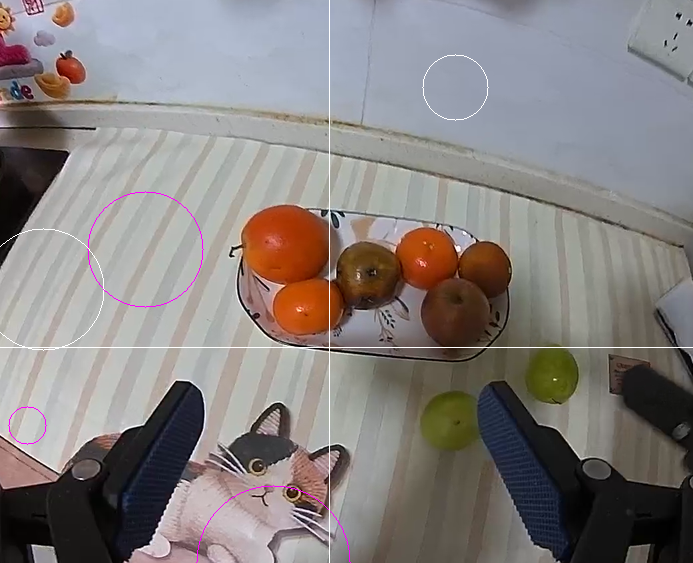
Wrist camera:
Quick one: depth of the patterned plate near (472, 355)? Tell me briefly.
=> 37.1cm.
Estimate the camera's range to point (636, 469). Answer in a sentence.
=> Its depth is about 33.8cm.
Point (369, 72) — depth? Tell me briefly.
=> Around 41.4cm.
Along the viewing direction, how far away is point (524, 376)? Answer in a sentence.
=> It's about 38.9cm away.
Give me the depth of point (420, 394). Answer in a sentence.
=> I'd estimate 37.7cm.
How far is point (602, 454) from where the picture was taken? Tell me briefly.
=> Roughly 34.8cm.
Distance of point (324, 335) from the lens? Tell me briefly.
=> Somewhere near 38.3cm.
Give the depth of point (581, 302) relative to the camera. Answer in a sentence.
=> I'd say 43.6cm.
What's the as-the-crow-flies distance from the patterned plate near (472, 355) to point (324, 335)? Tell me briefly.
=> About 14.2cm, straight-line.
